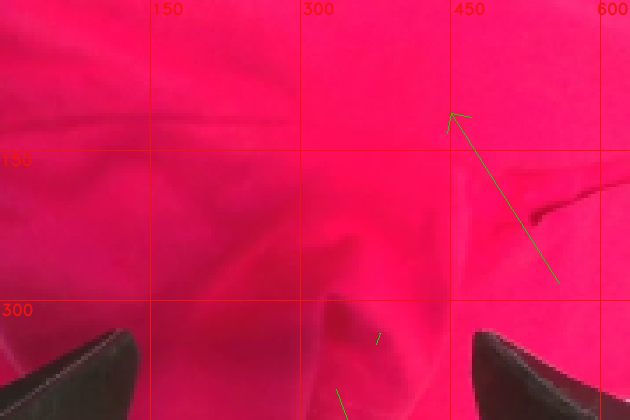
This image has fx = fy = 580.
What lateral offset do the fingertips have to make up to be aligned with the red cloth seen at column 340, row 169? Just about 1.1 cm right.
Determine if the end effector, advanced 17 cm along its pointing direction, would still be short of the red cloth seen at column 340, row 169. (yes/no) no
